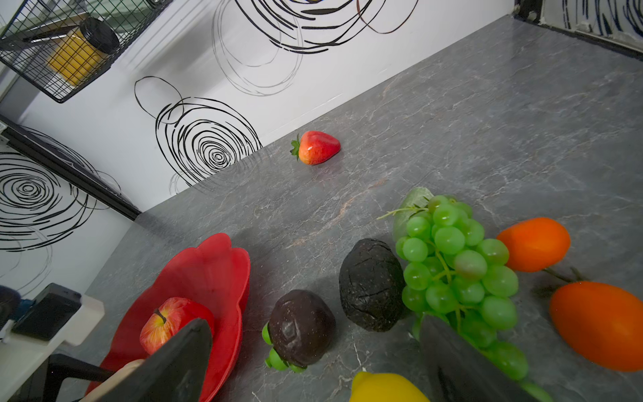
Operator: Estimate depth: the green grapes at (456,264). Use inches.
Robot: ~6 inches.
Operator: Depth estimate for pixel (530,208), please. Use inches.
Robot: ~8 inches.
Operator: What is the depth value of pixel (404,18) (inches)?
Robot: ~17 inches.
